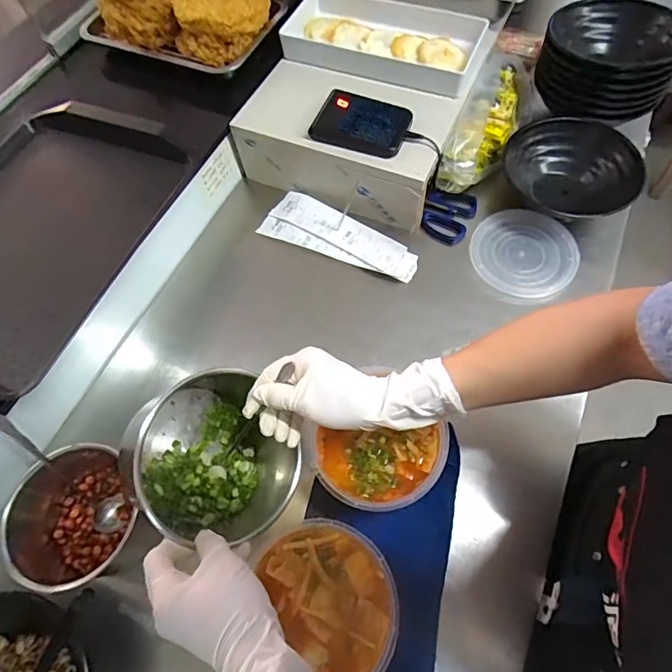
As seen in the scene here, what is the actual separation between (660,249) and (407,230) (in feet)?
4.73

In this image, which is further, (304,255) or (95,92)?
(95,92)

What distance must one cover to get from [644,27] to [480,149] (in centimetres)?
31.8

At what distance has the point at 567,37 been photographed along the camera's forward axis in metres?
0.69

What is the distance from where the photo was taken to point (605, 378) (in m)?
0.38

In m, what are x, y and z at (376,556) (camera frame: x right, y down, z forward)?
(0.038, 0.206, 0.436)

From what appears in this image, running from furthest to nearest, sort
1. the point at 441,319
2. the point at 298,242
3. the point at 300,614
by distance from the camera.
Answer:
the point at 298,242, the point at 441,319, the point at 300,614

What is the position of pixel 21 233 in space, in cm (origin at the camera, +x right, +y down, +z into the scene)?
(-53.4, -17.5, 78.8)

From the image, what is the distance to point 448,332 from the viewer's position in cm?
61.9

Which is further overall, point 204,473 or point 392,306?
point 392,306

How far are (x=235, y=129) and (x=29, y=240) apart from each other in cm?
42.0

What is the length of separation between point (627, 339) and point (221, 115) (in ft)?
2.21

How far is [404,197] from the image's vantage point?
645 mm

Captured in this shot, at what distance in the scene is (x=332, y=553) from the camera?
0.45 metres

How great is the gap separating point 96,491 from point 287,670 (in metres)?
0.36

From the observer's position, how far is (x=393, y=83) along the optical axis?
677 millimetres

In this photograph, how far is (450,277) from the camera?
667mm

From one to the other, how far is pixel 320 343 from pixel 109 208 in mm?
471

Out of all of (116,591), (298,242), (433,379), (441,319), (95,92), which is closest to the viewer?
(433,379)

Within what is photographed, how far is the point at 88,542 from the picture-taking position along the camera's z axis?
1.732 ft

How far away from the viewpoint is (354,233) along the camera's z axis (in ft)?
2.24

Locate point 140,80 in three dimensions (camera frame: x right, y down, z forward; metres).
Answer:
(-0.319, -0.418, 0.744)

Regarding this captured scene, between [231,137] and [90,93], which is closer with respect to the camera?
[231,137]
